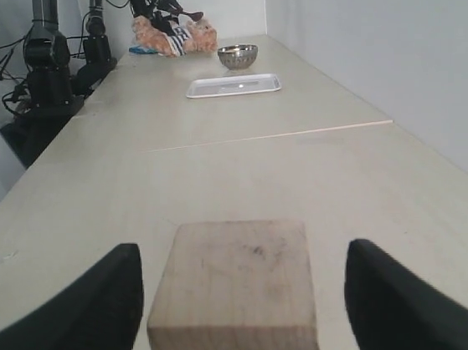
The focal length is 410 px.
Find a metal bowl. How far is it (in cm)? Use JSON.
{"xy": [238, 56], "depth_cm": 135.3}
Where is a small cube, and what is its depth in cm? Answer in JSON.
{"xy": [236, 282], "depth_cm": 11.7}
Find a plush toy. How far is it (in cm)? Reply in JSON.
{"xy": [174, 35], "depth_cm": 155.6}
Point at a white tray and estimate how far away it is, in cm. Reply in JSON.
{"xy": [234, 85], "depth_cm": 117.2}
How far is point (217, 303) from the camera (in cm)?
11.0
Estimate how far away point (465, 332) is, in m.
0.077
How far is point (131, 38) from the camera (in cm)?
198.5
